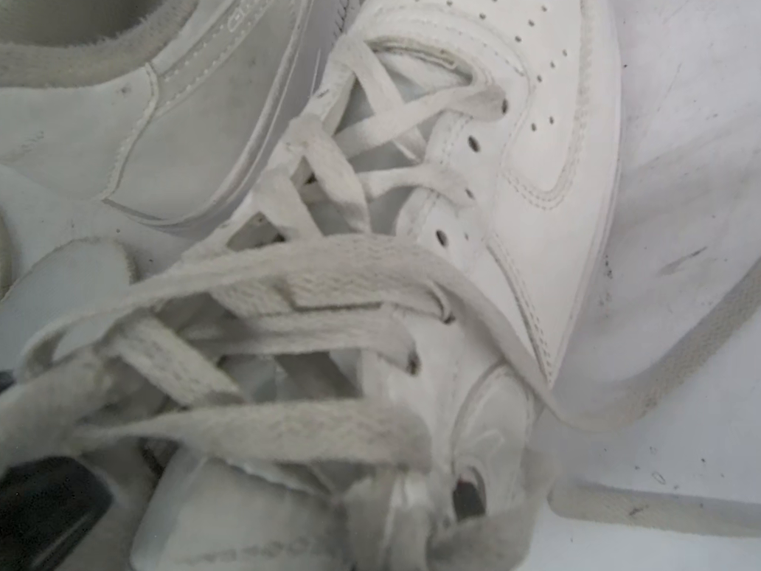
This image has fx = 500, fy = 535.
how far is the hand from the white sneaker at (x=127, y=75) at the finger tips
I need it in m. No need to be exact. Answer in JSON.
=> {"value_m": 0.12}
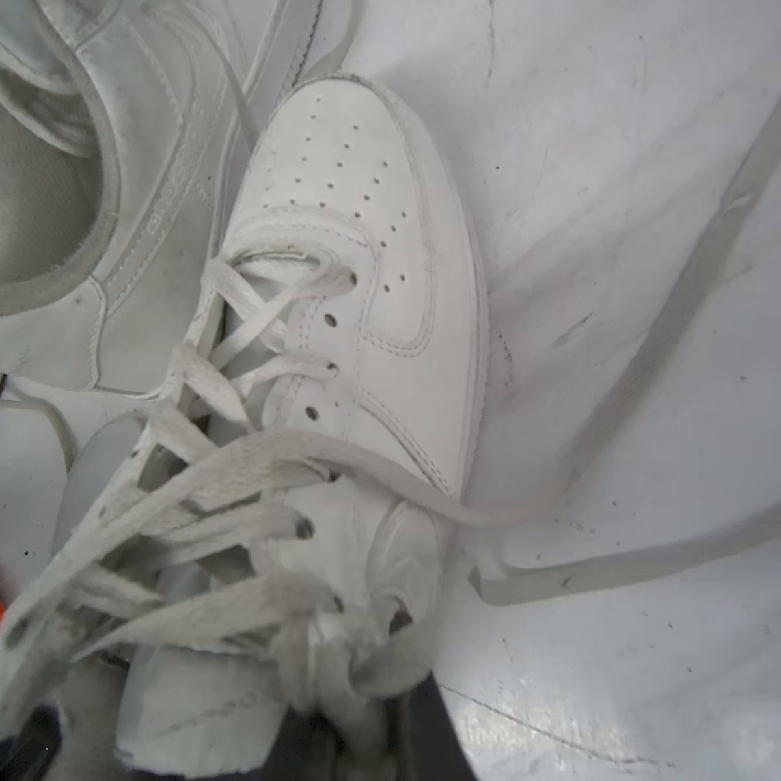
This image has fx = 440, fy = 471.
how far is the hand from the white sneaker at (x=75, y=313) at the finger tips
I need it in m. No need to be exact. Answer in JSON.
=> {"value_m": 0.13}
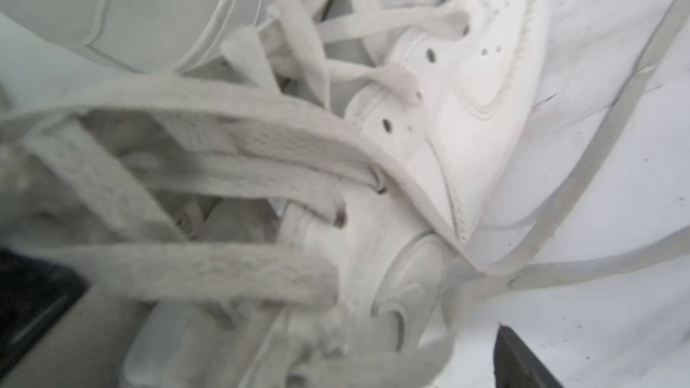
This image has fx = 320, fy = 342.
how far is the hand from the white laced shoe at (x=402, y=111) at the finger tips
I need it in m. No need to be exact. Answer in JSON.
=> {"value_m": 0.06}
